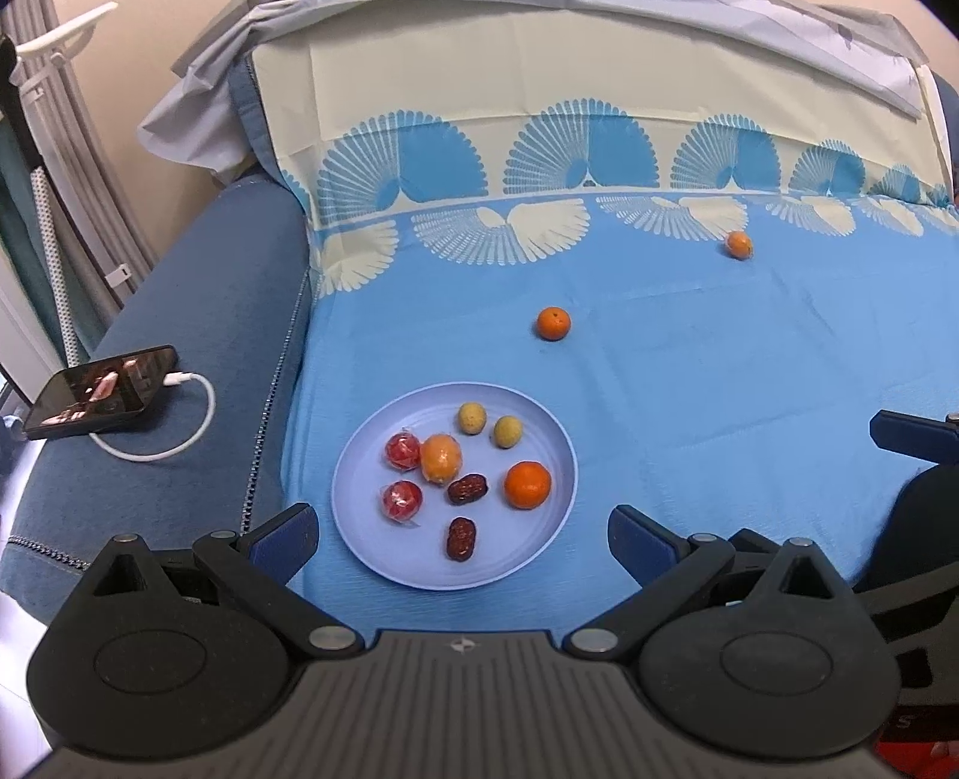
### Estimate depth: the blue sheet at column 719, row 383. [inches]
16.0 inches

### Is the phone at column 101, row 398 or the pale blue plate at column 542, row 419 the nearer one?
the phone

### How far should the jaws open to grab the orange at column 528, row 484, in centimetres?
3.7 centimetres

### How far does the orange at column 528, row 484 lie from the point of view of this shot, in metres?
0.339 metres

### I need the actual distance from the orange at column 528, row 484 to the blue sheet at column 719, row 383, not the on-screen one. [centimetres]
23.8 centimetres

